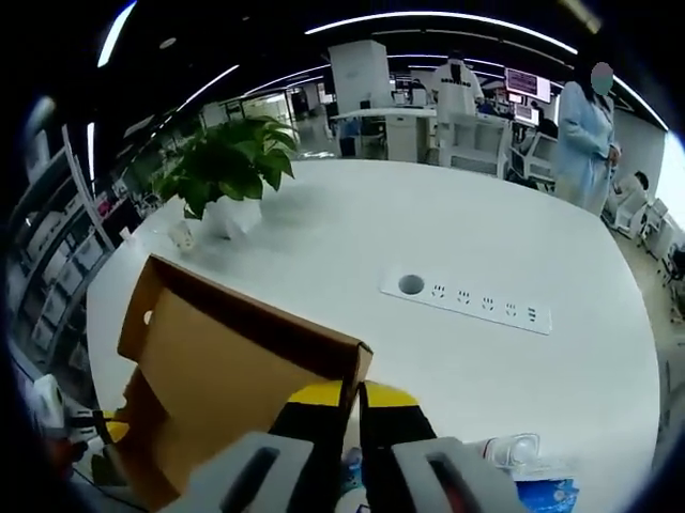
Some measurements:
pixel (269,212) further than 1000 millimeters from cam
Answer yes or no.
no

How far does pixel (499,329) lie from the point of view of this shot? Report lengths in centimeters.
About 27.2 centimeters.

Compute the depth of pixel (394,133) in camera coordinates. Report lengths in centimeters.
Approximately 241.4 centimeters.

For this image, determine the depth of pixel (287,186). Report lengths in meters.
Its depth is about 0.727 meters.

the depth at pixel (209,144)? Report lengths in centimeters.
Roughly 33.8 centimeters.

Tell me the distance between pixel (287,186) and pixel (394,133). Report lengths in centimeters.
About 238.0 centimeters apart.

